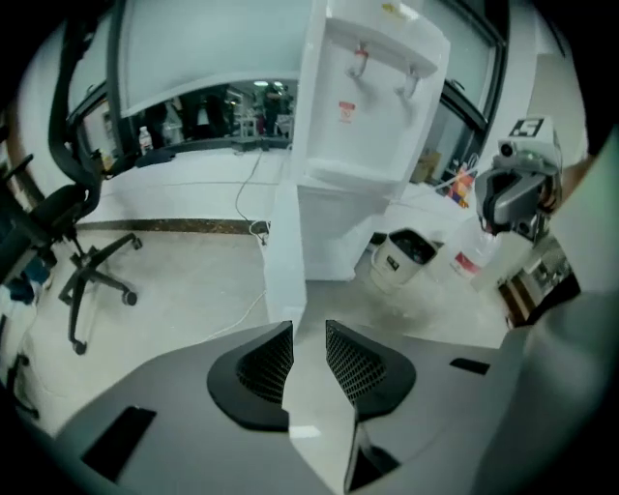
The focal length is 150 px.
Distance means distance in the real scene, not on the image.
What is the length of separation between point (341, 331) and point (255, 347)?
54 millimetres

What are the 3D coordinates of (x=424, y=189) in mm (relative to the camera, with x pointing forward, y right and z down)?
(706, 699, -358)

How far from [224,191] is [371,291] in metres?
0.807

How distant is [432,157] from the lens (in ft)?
2.969

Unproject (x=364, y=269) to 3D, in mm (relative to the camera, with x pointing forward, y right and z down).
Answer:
(700, 282, 106)

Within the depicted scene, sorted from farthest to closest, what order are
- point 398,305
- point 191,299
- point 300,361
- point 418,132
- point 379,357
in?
point 398,305 > point 191,299 > point 300,361 > point 418,132 > point 379,357

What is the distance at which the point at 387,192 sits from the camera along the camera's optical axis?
339 mm

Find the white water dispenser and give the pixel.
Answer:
(372, 98)

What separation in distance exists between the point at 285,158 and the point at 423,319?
3.057 ft

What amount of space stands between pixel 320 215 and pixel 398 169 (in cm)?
31.1

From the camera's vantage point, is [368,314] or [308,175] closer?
[308,175]

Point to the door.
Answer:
(283, 241)

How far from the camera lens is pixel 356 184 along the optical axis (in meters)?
0.311

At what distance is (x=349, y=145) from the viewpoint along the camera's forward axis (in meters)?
0.281

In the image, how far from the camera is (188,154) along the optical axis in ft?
1.937

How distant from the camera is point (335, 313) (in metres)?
0.528

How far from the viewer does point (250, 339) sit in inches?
2.99

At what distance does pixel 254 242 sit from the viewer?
723mm

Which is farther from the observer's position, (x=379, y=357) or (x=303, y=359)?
(x=303, y=359)
